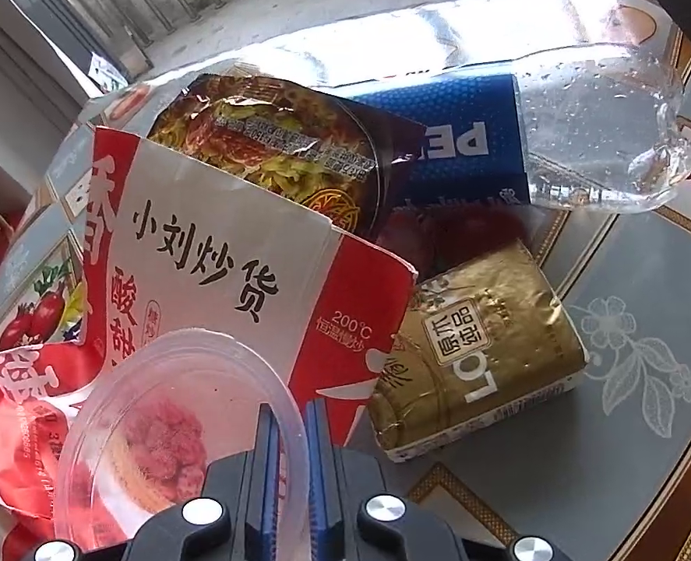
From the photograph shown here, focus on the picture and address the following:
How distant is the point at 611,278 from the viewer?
16.6 cm

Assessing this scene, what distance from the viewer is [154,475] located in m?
0.132

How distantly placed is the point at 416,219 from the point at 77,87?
1246 mm

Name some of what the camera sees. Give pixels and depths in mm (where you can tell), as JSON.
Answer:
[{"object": "clear plastic tub", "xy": [153, 440]}, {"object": "gold packet", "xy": [481, 348], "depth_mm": 142}, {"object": "clear blue-label bottle", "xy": [590, 128]}, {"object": "red-and-white paper bag", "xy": [216, 270]}, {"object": "noodle wrapper", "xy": [278, 137], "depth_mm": 173}]

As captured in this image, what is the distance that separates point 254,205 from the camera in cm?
14.7

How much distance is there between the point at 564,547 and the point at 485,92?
15.4 centimetres

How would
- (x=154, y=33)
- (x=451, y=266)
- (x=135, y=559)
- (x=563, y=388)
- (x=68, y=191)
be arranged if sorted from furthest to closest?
1. (x=154, y=33)
2. (x=68, y=191)
3. (x=451, y=266)
4. (x=563, y=388)
5. (x=135, y=559)

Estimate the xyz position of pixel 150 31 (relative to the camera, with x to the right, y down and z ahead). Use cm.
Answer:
(-95.9, -130.2, 207.8)

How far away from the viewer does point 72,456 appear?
12.4cm

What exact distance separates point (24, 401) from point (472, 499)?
180 millimetres

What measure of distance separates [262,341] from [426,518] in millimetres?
89

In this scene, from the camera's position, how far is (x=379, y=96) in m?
0.172

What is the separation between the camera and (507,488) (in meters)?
0.142

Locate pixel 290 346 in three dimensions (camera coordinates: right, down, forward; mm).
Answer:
(-16, 20, 144)

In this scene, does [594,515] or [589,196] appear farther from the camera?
[589,196]

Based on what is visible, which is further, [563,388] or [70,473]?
[563,388]

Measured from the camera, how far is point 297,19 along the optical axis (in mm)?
1546

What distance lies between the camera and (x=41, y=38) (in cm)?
92.5
